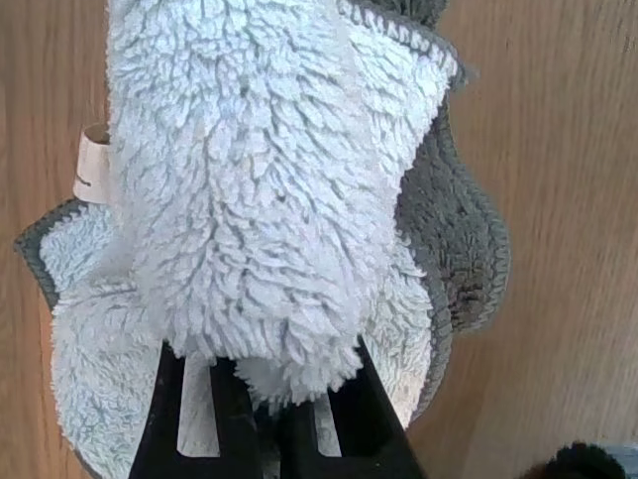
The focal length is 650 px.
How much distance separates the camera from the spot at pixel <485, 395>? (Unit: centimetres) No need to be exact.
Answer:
approximately 55 cm
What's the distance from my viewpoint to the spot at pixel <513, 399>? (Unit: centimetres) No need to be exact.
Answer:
approximately 56 cm
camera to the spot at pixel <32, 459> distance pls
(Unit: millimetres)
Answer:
approximately 500 mm
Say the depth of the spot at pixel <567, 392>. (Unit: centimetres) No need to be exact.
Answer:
approximately 56 cm
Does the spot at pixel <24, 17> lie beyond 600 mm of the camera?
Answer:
nope
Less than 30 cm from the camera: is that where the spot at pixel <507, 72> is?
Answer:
nope
